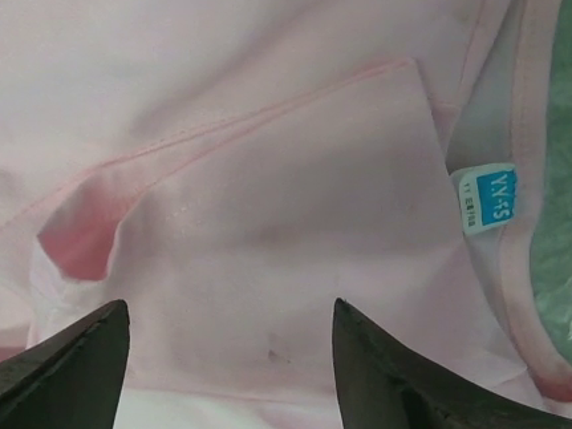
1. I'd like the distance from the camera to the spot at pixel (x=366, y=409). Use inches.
4.1 inches.
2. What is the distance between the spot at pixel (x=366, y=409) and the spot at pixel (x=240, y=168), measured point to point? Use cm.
10.8 centimetres.
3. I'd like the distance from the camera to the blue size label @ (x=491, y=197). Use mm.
197 millimetres.
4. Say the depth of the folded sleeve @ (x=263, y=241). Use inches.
7.8 inches.
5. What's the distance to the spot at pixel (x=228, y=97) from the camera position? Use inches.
7.2 inches.
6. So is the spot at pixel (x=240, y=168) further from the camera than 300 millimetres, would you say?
No.
